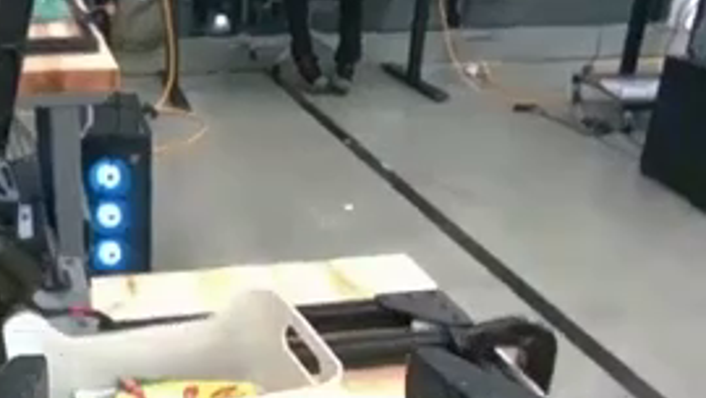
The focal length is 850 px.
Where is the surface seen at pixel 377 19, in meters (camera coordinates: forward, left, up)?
(5.350, -0.110, 1.069)

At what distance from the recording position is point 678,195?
11.788 feet

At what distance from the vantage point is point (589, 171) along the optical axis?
377.9 centimetres

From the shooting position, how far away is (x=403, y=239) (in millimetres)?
2979

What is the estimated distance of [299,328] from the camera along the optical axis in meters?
0.572

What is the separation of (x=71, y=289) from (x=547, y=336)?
380 millimetres

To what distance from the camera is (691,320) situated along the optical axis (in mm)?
2644

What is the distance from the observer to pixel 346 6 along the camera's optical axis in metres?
4.703

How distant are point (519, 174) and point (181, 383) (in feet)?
10.481

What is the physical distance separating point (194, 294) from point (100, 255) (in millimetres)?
1655

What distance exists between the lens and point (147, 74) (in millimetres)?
4647

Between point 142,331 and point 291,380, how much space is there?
110 mm

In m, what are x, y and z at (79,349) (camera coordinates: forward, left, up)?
(0.563, 0.189, -0.104)

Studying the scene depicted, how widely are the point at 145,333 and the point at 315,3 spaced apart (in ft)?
14.886

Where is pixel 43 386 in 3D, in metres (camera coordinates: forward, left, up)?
(0.097, 0.037, -0.022)

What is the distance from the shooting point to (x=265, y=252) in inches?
109.67

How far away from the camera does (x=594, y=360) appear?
7.816 feet

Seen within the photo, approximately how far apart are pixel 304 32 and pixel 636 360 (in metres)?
2.820
